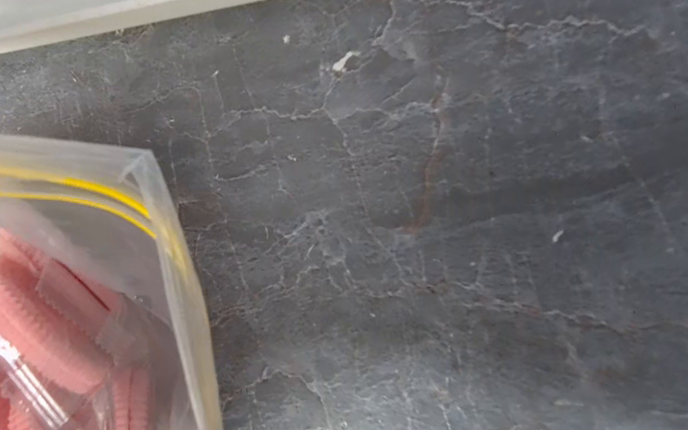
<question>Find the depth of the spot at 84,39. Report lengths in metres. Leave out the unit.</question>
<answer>0.190</answer>
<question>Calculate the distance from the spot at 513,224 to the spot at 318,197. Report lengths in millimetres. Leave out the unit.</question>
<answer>54</answer>
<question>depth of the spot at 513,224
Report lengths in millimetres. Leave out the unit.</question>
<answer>165</answer>
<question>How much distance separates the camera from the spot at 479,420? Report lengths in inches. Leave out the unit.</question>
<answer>6.6</answer>
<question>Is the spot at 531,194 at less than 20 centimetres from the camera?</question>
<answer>Yep</answer>
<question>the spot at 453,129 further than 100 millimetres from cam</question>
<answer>Yep</answer>
